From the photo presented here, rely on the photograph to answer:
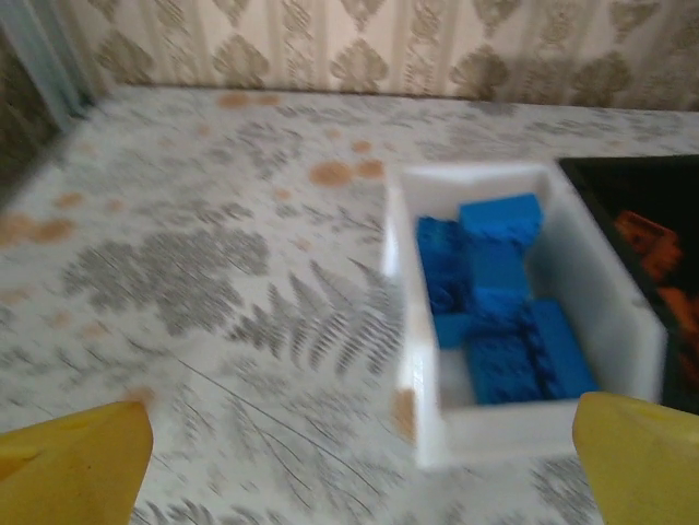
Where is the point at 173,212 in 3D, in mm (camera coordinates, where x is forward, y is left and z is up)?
(368, 156, 44)

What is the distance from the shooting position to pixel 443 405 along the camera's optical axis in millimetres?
257

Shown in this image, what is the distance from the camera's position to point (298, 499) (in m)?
0.224

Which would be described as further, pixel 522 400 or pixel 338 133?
pixel 338 133

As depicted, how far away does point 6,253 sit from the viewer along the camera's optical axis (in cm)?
33.4

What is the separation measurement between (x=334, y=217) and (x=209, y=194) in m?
0.118

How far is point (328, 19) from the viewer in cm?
46.2

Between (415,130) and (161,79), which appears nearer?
(415,130)

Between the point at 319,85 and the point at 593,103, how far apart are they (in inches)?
13.16

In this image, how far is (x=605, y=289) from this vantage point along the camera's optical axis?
231 millimetres

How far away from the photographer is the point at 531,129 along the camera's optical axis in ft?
1.524

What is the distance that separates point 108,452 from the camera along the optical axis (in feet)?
0.265

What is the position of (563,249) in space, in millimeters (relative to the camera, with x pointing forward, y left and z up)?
(272, -135, 9)

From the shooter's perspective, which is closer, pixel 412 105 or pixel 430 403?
pixel 430 403

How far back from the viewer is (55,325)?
0.291m

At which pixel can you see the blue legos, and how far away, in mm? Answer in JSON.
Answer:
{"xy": [497, 301], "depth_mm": 253}

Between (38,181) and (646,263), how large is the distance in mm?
510

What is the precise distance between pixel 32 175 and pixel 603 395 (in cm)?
49.0
